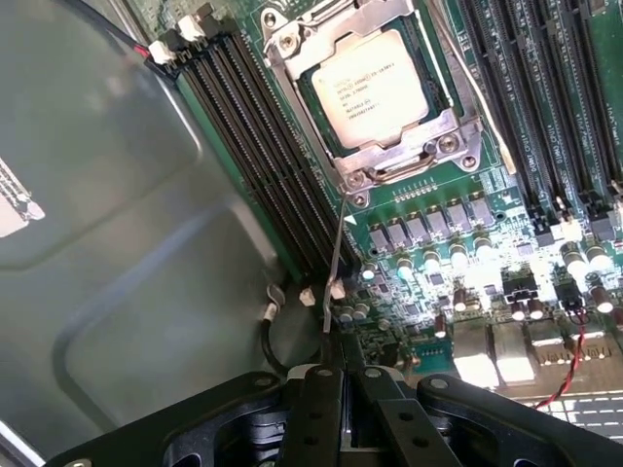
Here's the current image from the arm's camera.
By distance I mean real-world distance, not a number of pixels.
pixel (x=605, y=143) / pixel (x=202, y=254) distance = 18.5 cm.
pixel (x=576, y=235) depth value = 16.2 cm.
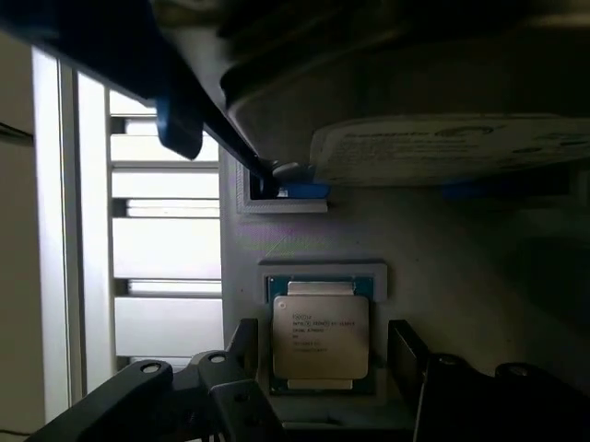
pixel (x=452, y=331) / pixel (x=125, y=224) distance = 16.3 cm.
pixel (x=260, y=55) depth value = 3.3 cm.
